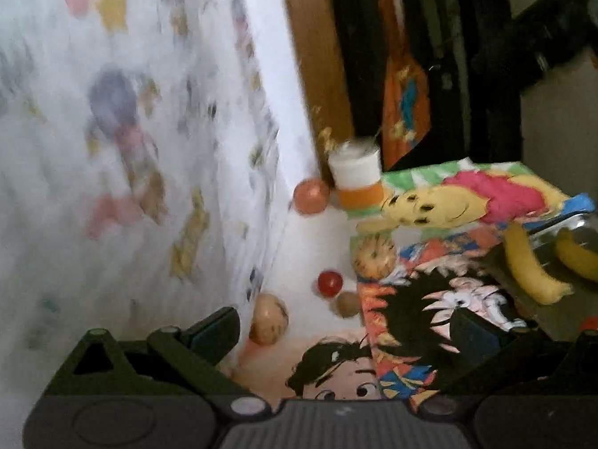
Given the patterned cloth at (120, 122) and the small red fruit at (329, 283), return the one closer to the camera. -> Looking at the patterned cloth at (120, 122) and the small red fruit at (329, 283), what sits nearer the lens is the patterned cloth.
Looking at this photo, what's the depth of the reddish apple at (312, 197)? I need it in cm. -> The estimated depth of the reddish apple at (312, 197) from the camera is 56.0 centimeters.
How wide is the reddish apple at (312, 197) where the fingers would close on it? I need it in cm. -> The real-world width of the reddish apple at (312, 197) is close to 6.3 centimeters.
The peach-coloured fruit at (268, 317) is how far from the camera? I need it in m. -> The depth of the peach-coloured fruit at (268, 317) is 0.307 meters.
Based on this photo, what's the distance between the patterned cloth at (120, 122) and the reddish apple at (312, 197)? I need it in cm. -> The segment joining the patterned cloth at (120, 122) and the reddish apple at (312, 197) has a length of 43.5 centimeters.
